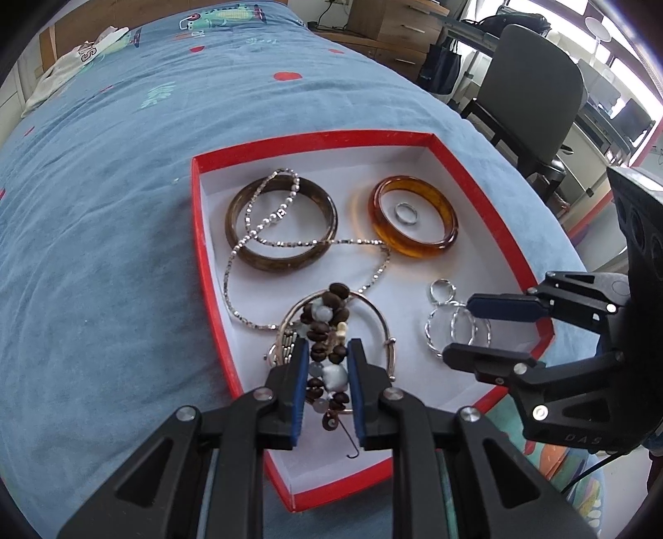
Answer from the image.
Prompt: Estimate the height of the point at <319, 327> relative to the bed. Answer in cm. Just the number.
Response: 1.8

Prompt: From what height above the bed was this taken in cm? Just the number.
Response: 12.9

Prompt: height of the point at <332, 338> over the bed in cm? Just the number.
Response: 1.6

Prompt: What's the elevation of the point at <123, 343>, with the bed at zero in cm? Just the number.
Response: 0.0

